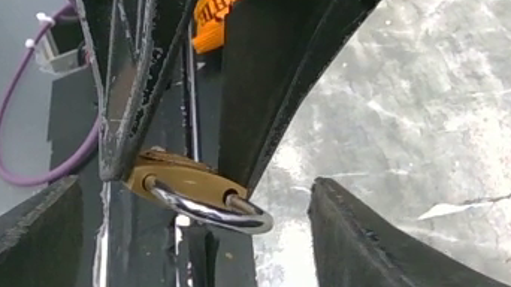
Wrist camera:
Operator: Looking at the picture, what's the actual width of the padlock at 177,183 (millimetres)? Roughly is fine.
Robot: Just about 15 mm.
